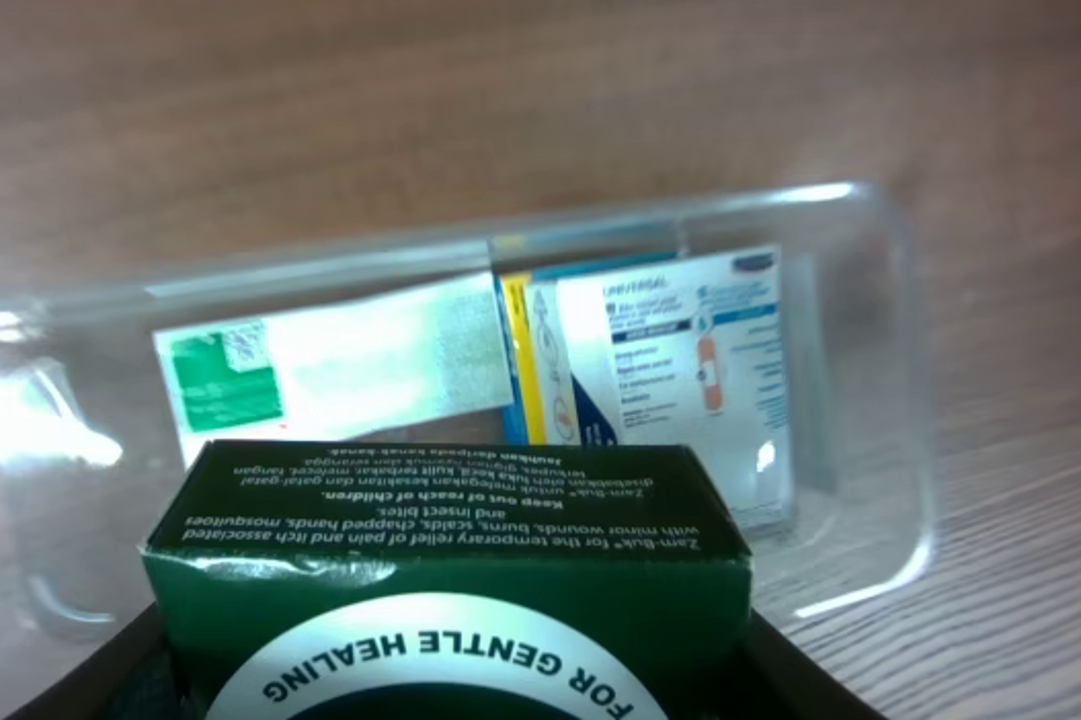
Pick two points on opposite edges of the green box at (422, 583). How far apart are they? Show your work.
Actual span: about 6.0 cm
Opposite edges: (152, 583), (749, 583)
Span in the image = 749 - 152 = 597 px
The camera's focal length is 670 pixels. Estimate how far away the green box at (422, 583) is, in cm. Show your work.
Distance = focal length * actual span / span in the image = 670 * 6.0 / 597 = 6.7 cm
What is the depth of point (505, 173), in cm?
28.1
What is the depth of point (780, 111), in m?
0.308
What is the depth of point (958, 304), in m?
0.334
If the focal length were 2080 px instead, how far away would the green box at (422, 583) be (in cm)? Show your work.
Distance = focal length * actual span / span in the image = 2080 * 6.0 / 597 = 20.9 cm
